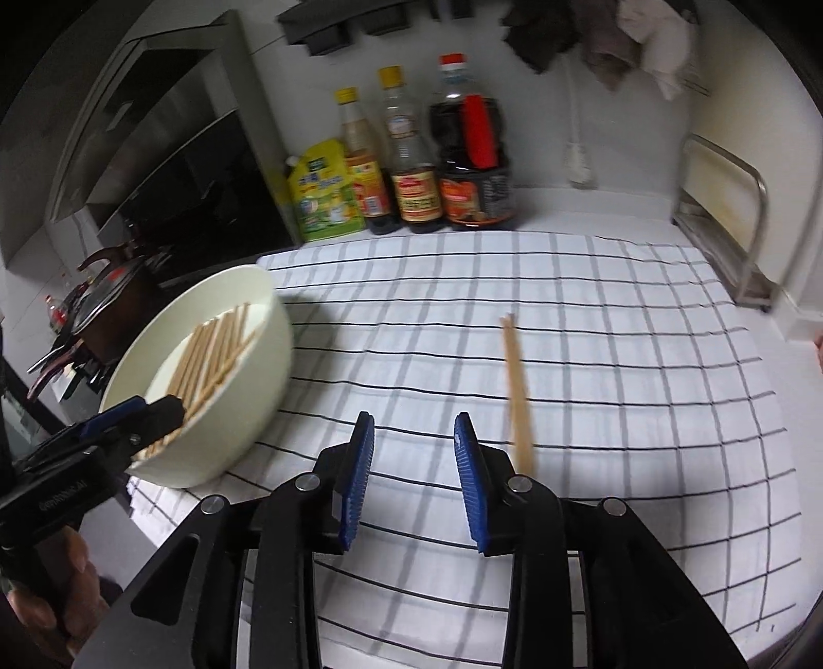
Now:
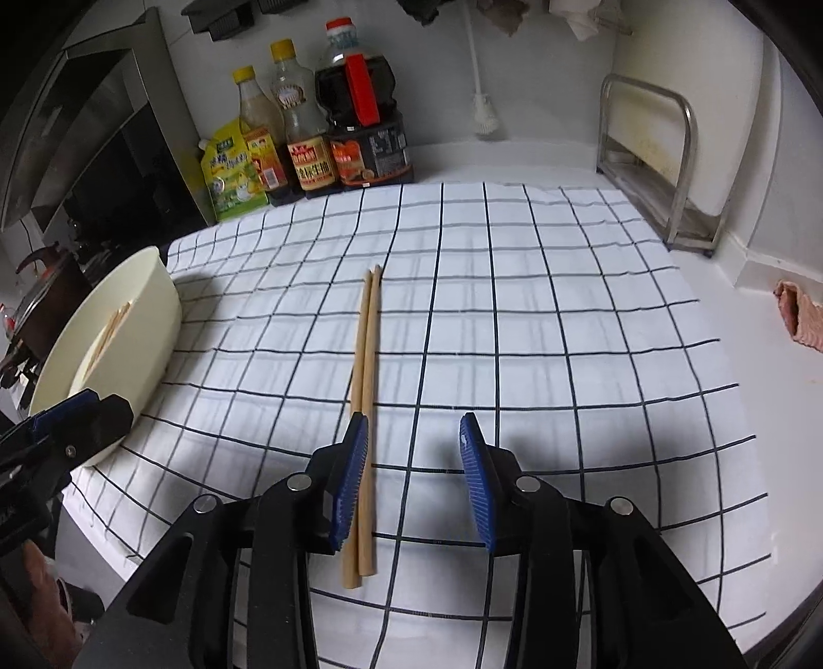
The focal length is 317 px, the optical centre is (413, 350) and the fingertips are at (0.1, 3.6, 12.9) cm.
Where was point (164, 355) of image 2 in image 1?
[284, 382]
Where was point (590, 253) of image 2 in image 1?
[679, 313]
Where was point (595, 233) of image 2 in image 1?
[683, 293]
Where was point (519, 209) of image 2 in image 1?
[621, 266]
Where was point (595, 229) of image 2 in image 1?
[683, 289]
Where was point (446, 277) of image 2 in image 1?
[573, 331]
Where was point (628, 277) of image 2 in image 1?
[708, 337]
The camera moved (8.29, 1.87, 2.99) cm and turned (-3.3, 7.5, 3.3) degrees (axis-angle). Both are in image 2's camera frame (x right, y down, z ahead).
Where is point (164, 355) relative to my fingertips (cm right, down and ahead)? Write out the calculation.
Match in image 1: (284, 382)
Lens distortion: too large to triangulate
Estimated depth ~ 23.8 cm
Right of the camera ~ -24.2 cm
Down from the camera ~ 0.4 cm
Offset = (right, down, depth) - fingertips = (-24.2, 0.4, 23.8) - (0.1, 3.6, 12.9) = (-24.3, -3.2, 10.9) cm
Between the fingers? no
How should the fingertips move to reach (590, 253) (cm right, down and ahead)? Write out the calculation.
Match in image 1: (679, 313)
Lens distortion: large, but it has little effect on this depth
Without the rotation = (679, 313) rotated by (3.3, -7.5, -3.3) degrees = (614, 286)
Shift in y = 286 - 253 = 33 px
Pixels from centre = 286 - 350 = -64 px
Depth = (focal length * move down - pixels from centre * move ahead) / shift = (317 * 1.87 - (-64) * 2.99) / 33 = (592.79 - (-191.36)) / 33 = 784.15 / 33 = 23.8 cm
Right of the camera ~ 15.5 cm
Down from the camera ~ -8.6 cm
Offset = (right, down, depth) - fingertips = (15.5, -8.6, 23.8) - (0.1, 3.6, 12.9) = (15.4, -12.2, 10.9) cm
Between the fingers? no
